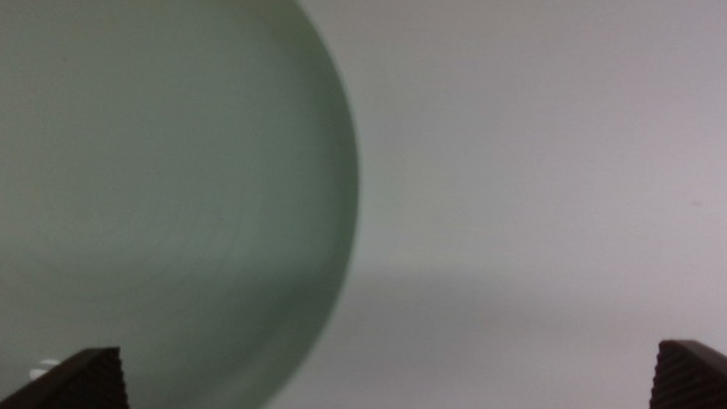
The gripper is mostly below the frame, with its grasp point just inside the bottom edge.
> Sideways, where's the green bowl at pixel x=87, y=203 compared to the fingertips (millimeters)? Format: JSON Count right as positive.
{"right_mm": -103}
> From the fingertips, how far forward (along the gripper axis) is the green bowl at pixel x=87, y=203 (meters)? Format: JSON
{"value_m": 0.119}
